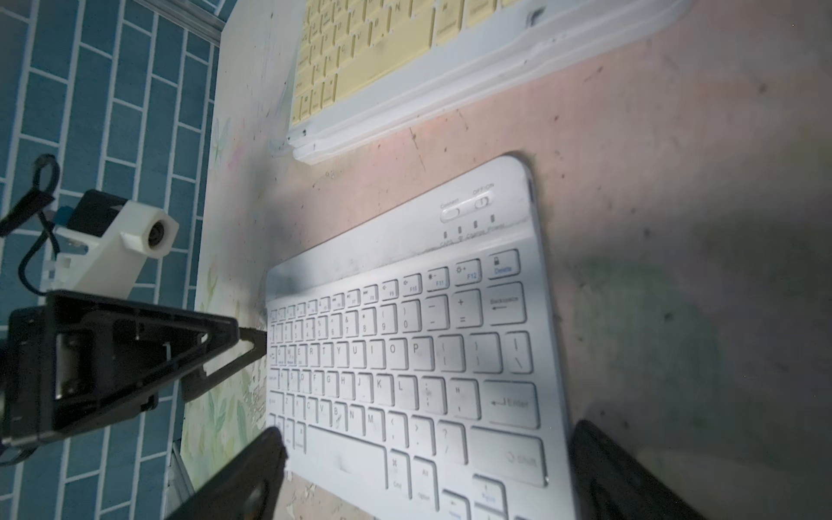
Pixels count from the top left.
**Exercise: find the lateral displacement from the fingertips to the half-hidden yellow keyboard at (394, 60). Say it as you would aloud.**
Fifteen millimetres to the left.

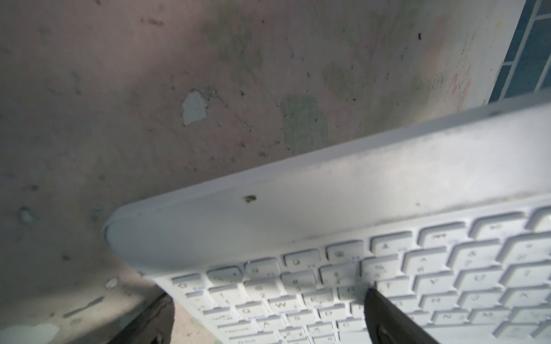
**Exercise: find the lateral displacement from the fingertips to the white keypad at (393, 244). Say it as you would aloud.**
Forty-five millimetres to the right.

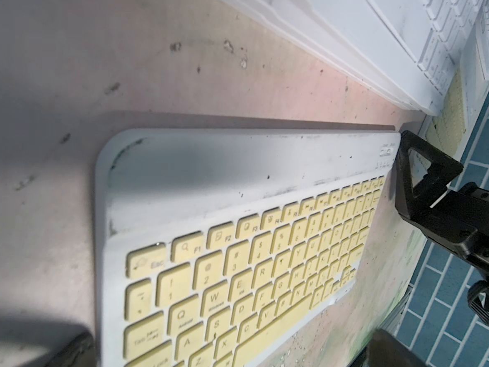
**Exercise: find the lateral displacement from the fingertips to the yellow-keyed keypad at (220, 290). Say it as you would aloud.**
Six millimetres to the left.

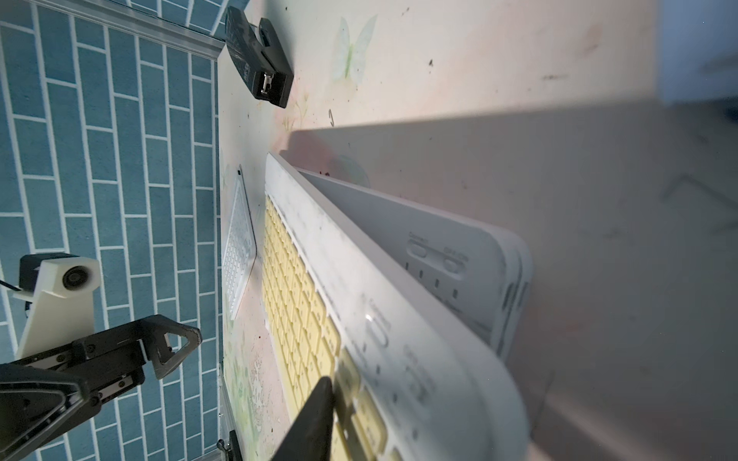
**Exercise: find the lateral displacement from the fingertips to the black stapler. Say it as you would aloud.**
Ninety-six millimetres to the left.

